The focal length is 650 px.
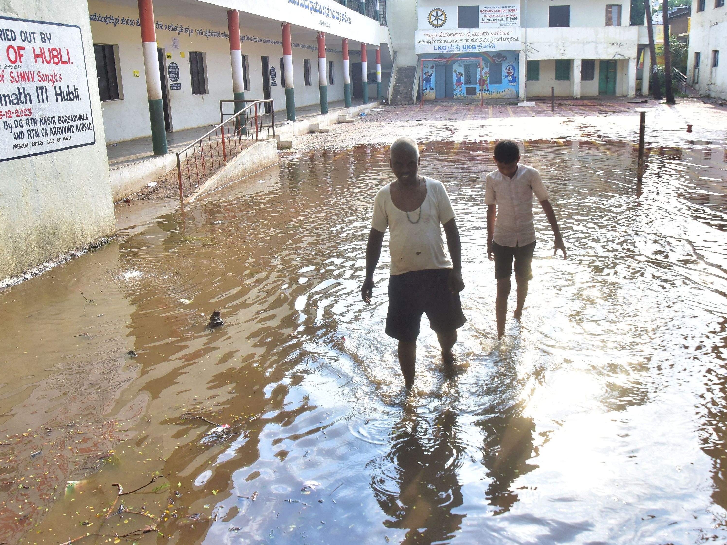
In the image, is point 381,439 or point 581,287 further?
point 581,287

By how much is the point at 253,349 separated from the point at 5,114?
402 centimetres

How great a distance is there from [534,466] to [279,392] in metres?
1.77

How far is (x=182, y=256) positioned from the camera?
7.83 meters

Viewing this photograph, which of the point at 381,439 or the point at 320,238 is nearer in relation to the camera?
the point at 381,439

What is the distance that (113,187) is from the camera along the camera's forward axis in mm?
11271

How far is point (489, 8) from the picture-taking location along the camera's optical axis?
38.1 metres

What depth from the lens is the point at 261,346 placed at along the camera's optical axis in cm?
515

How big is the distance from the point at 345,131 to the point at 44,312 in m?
19.2

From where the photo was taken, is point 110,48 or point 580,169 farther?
point 110,48

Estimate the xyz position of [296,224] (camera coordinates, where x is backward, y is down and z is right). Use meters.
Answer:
(-9.30, -0.67, -0.94)

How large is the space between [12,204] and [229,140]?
29.2 feet

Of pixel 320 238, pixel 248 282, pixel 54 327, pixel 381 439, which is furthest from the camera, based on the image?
pixel 320 238

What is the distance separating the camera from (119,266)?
24.8 ft

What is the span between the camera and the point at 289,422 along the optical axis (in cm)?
404

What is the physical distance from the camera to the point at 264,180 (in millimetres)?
13760

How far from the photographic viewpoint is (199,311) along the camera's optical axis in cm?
592

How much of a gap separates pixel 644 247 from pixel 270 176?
8923 mm

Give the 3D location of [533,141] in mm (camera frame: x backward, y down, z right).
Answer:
(-18622, -3769, 4891)

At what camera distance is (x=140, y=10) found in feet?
43.8

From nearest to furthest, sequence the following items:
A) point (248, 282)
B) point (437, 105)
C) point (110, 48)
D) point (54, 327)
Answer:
point (54, 327), point (248, 282), point (110, 48), point (437, 105)

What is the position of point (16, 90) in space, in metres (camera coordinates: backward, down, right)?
(-7.10, -1.91, -3.64)

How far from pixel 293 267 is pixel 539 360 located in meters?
3.34
